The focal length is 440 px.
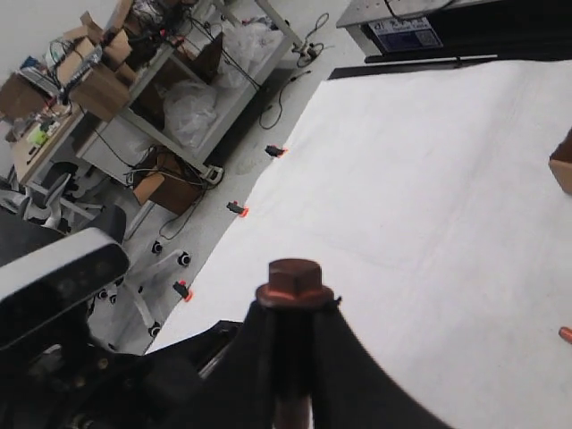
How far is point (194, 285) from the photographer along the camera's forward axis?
727 millimetres

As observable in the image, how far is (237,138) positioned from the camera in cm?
248.1

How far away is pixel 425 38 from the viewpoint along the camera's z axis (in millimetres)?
684

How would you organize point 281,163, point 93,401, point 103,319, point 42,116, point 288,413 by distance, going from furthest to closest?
point 42,116 → point 103,319 → point 281,163 → point 93,401 → point 288,413

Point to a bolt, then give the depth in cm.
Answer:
[292, 280], 10.2 cm

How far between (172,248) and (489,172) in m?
2.007

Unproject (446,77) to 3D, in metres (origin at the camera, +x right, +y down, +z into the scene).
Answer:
(0.213, -0.164, 0.610)

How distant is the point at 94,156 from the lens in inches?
95.42

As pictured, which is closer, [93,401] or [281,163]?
[93,401]

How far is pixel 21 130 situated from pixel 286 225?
3.262 meters

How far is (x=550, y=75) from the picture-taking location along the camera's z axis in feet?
1.630

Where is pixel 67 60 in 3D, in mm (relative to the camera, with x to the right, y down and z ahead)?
(-1159, -696, 2272)

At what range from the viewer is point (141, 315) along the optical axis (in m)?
2.137

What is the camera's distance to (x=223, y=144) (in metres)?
2.560

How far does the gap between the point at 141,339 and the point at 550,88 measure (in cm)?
198.9

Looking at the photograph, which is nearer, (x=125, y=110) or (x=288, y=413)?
(x=288, y=413)

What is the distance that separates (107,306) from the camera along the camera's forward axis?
2.428 meters

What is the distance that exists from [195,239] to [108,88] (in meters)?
0.798
